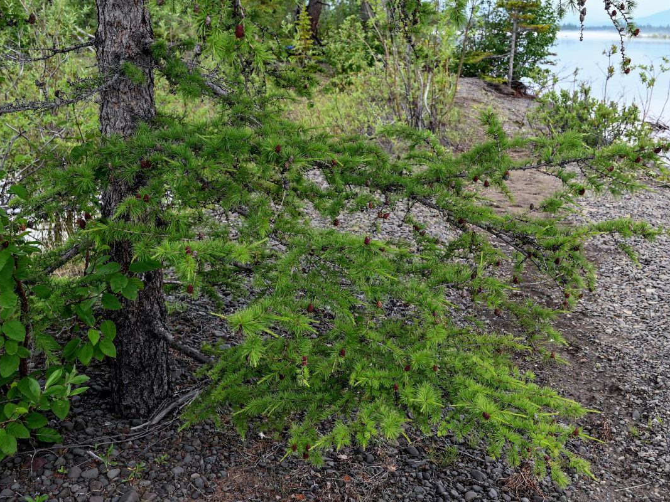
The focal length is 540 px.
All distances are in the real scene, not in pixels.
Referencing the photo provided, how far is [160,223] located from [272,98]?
934 millimetres

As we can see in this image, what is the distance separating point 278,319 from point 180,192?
76 centimetres

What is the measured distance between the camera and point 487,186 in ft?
7.86

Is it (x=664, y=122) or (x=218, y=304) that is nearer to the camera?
(x=218, y=304)

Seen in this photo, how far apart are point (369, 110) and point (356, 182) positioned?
276 inches

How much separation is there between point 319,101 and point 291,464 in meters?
7.85

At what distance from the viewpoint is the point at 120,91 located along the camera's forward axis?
2.65m

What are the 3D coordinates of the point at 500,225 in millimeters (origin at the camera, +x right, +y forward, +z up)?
(756, 2485, 117)

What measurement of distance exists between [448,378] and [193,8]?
1874 mm

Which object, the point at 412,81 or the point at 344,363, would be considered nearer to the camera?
the point at 344,363

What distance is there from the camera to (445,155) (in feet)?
9.40

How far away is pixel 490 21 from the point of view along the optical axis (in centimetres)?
1525

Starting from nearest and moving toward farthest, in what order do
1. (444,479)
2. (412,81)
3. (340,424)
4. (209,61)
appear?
1. (340,424)
2. (444,479)
3. (209,61)
4. (412,81)

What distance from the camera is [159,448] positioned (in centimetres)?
289

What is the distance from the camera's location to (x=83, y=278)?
2362 mm

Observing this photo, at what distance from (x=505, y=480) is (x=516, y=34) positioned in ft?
47.2

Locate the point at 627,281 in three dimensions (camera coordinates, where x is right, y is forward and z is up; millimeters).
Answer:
(3107, 5792, -324)

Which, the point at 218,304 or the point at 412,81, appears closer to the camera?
the point at 218,304

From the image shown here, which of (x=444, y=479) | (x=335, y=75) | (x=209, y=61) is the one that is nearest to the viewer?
(x=444, y=479)

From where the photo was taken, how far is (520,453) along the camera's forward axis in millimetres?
2261

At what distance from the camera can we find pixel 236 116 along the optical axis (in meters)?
2.69

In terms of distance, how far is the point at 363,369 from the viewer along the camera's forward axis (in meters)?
2.30

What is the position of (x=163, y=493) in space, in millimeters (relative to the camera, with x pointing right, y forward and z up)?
(-833, 2595, -1178)
